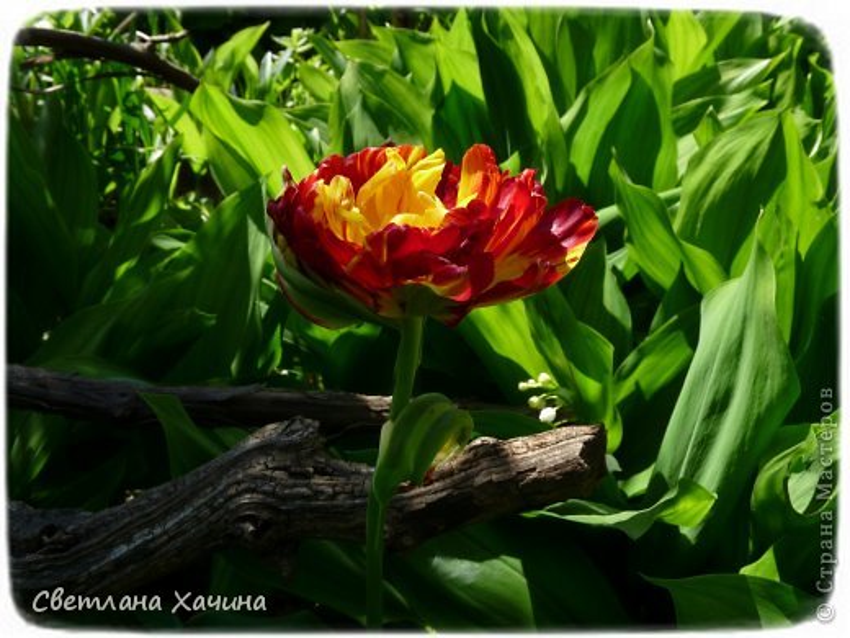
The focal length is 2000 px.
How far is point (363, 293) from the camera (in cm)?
62.4
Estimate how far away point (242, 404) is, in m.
0.82
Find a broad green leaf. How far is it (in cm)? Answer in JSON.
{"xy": [729, 391], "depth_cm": 76.9}
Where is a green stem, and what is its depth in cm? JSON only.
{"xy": [376, 504], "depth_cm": 66.7}
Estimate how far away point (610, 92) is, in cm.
92.7
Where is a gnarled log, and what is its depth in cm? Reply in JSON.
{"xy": [288, 507], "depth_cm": 73.5}
